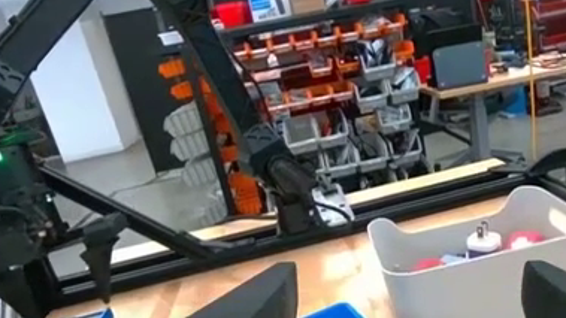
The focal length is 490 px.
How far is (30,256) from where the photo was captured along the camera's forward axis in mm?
544

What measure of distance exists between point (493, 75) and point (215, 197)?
1.730 meters

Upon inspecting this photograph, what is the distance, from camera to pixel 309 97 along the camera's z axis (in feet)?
7.574

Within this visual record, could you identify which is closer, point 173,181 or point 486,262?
point 486,262

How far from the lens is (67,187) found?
26.65 inches

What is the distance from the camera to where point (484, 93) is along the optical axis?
2164 millimetres

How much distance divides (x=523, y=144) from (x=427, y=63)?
5.219 ft

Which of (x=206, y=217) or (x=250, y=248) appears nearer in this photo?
(x=250, y=248)

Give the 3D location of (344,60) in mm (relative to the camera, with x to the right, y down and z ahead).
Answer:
(294, -458, 2269)

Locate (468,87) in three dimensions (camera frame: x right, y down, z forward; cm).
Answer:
(87.0, -33.9, 217.8)

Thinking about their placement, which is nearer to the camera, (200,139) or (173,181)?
(200,139)

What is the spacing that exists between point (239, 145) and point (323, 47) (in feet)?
5.439

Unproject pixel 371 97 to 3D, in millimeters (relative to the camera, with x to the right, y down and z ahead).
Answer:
(419, -286, 2247)

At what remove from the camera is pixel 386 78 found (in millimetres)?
2231

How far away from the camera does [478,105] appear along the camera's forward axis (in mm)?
2539

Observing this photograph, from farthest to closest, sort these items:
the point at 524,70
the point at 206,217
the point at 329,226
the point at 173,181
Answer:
1. the point at 173,181
2. the point at 206,217
3. the point at 524,70
4. the point at 329,226

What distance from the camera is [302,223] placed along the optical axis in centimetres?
70.2

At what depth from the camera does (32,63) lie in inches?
22.82

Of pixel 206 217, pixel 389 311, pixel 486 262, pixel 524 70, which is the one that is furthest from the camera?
pixel 206 217

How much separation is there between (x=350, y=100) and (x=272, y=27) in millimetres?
480

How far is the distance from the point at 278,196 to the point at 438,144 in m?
3.186

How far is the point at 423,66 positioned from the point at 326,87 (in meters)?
0.497

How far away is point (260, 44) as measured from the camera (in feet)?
7.542
